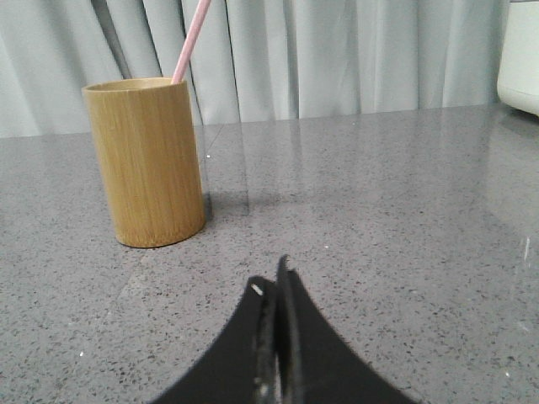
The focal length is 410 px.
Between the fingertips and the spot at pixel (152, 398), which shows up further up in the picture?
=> the fingertips
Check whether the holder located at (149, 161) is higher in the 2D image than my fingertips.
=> yes
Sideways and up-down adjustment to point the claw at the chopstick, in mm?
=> left 62 mm, up 68 mm
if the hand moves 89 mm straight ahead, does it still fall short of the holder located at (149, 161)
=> yes
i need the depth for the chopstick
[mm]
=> 322 mm
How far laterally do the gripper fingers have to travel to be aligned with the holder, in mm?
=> left 96 mm
